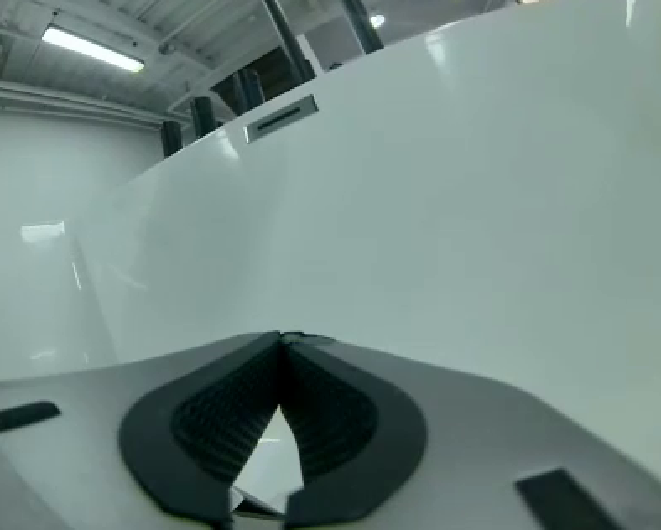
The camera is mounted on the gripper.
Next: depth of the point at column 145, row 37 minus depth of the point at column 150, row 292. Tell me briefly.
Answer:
The point at column 145, row 37 is farther by 1.038 m.
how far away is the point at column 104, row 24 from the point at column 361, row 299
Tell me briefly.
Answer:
Close to 3.093 m.
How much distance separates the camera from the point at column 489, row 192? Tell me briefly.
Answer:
About 0.242 m.
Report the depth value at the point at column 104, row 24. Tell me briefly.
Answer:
It's 1.048 m away.
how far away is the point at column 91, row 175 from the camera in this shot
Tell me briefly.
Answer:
Somewhere near 2.232 m.
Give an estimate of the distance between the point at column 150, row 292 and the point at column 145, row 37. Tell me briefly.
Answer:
About 2.974 m.
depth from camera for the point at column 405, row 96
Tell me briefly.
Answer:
0.243 m, roughly.
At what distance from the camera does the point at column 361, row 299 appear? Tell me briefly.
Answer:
Close to 0.302 m.
